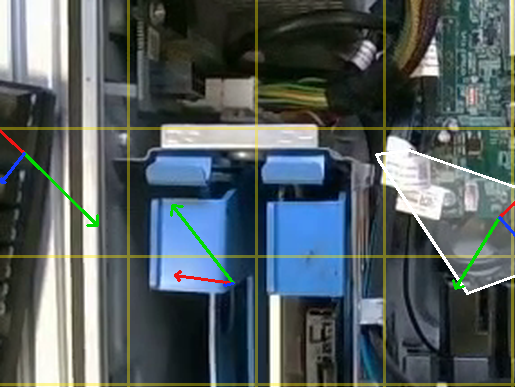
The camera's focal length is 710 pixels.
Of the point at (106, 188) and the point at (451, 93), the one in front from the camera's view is the point at (106, 188).
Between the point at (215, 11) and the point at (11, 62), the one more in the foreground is the point at (215, 11).
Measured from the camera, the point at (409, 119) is 27.6 cm away.
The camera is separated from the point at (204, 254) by 20.2 cm.
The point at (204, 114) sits 25.7 cm from the camera.
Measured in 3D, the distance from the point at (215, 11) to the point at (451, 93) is 12.3 cm.
